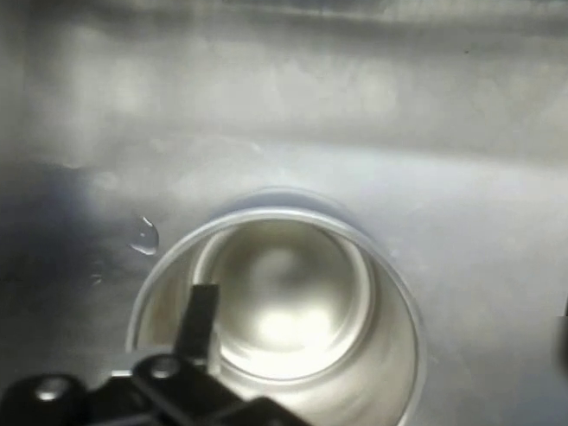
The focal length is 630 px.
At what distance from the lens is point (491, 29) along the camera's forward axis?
0.262 m

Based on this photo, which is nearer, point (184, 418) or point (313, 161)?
point (184, 418)

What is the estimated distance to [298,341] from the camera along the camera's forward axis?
0.279 m

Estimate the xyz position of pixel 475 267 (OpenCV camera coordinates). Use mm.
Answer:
(82, 24, 273)

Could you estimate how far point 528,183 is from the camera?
0.267m

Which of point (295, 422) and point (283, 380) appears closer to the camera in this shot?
point (295, 422)

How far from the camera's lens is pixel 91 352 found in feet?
0.939

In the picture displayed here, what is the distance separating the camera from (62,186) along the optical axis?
10.81 inches

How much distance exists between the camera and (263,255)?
0.906 feet

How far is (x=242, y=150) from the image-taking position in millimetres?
273

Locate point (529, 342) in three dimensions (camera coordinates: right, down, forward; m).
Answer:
(0.107, 0.056, 0.275)

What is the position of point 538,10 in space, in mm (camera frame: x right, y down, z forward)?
(102, -81, 259)

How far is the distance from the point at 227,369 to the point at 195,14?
5.97 inches

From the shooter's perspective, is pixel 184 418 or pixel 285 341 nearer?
pixel 184 418

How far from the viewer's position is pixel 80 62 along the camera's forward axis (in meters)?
0.271

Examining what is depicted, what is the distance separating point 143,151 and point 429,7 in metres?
0.133

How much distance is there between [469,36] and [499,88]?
0.025 m

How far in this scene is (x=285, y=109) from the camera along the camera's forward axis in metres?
0.270

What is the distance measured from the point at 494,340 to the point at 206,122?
15.7 centimetres

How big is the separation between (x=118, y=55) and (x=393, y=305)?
157 mm

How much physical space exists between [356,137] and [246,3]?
0.072 m
